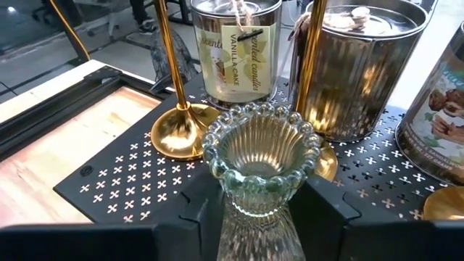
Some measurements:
Operator: Looking at the image, how far left or right of the fingertips is the metal tin at (431,126)? A rough figure will do. Answer in a sentence.
Robot: The left/right displacement of the metal tin at (431,126) relative to the tool tip is 5 inches right.
